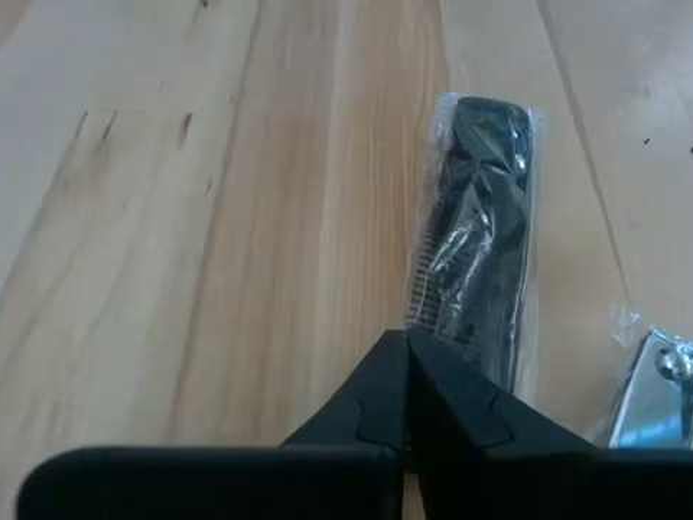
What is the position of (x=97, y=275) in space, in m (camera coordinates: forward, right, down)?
(0.135, -0.071, 0.004)

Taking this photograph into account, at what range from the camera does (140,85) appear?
0.583 ft

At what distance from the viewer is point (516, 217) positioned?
0.137m

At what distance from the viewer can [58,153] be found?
16.0cm

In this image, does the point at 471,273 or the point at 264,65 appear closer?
the point at 471,273

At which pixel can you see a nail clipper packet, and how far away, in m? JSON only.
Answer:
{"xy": [656, 389], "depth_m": 0.110}

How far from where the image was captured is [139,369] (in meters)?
0.121

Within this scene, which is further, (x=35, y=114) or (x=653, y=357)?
(x=35, y=114)

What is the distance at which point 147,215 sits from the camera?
5.74 inches

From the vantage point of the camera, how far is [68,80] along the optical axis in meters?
0.179

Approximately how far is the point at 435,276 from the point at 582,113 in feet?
0.304

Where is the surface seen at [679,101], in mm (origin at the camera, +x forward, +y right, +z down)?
(169, 125, -60)

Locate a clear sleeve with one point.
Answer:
(482,217)

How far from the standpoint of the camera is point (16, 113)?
171mm

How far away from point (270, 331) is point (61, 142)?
0.104 meters

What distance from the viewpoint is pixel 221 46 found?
0.189m

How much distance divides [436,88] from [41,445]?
0.536 ft

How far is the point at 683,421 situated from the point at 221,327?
0.116 metres

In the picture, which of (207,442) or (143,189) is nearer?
(207,442)
